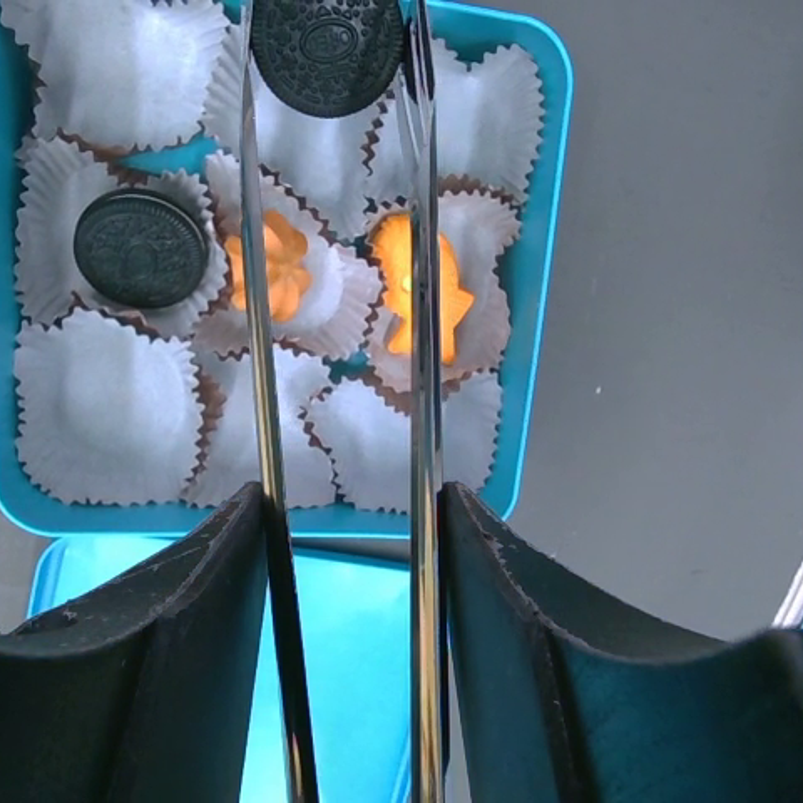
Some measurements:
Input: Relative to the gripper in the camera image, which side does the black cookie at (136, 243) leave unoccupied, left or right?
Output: right
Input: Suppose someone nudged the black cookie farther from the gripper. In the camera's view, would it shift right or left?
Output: left
